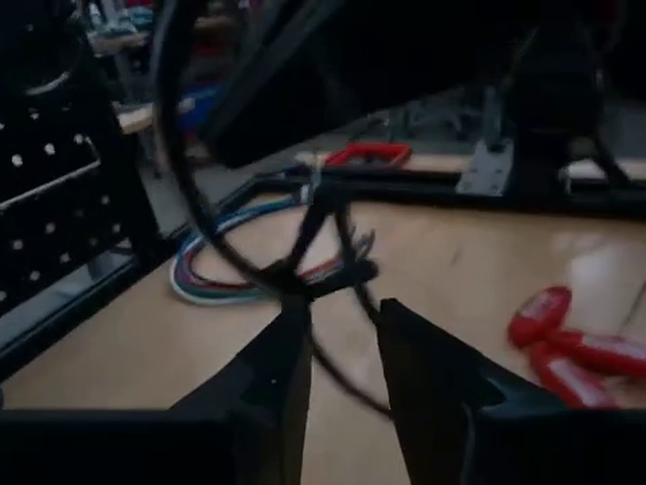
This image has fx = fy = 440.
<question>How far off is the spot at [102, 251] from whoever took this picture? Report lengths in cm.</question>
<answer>About 43.8 cm</answer>
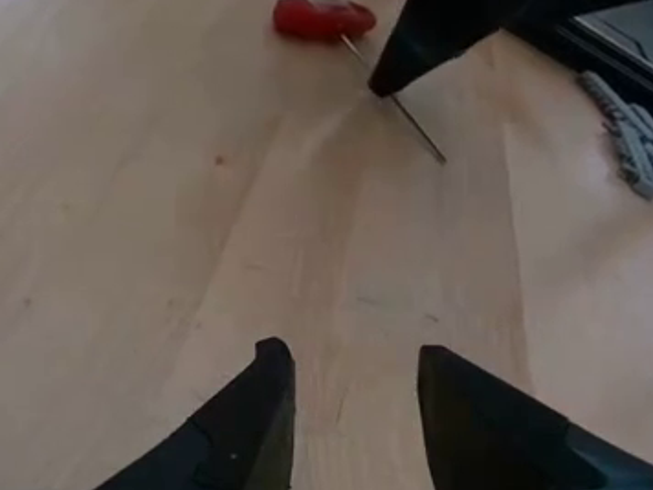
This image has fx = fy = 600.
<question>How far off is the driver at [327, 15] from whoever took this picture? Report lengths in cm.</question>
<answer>About 33.6 cm</answer>
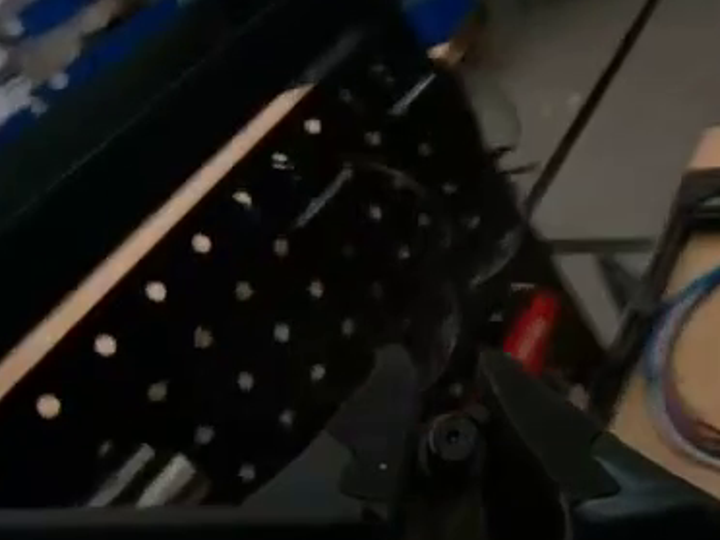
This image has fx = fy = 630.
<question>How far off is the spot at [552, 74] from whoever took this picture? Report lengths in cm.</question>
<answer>About 289.1 cm</answer>
